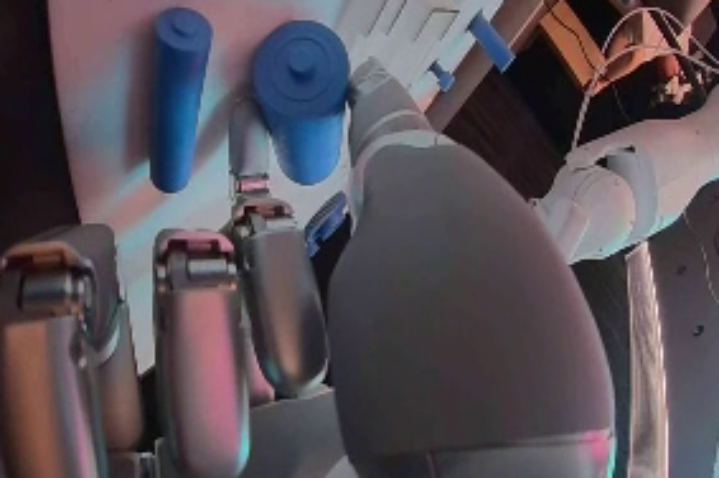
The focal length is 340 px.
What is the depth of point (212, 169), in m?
0.147
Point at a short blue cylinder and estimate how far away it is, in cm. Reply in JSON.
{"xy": [184, 36], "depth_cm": 7.3}
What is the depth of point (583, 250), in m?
0.305
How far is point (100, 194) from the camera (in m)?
0.102
